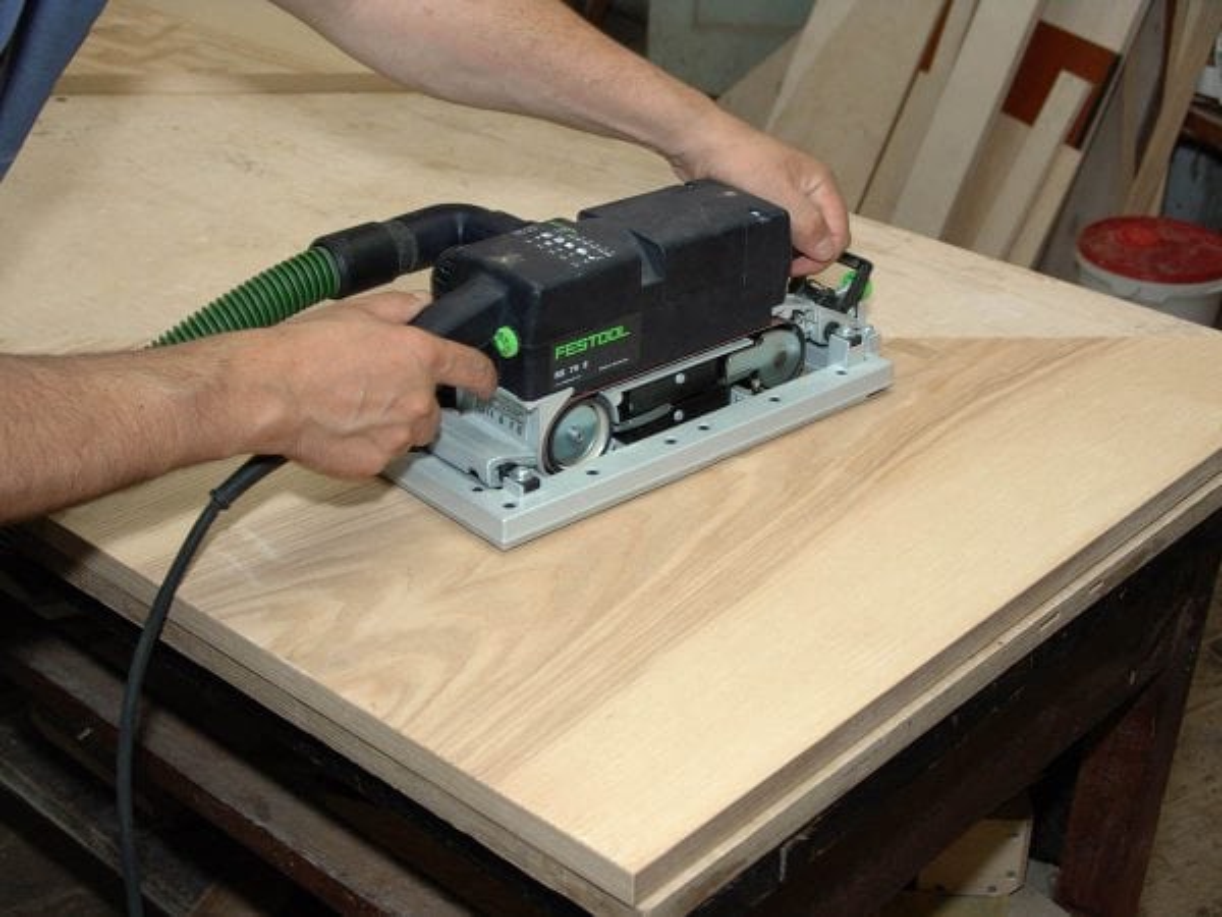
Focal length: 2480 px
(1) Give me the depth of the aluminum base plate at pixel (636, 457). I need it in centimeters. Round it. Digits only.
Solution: 150
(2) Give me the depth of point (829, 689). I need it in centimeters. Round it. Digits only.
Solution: 132
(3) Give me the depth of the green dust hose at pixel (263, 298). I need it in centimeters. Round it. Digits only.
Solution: 148
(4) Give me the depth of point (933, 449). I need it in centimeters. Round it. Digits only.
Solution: 156
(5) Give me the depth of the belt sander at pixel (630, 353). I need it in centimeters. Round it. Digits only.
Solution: 147
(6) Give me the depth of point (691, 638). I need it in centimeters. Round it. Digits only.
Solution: 135
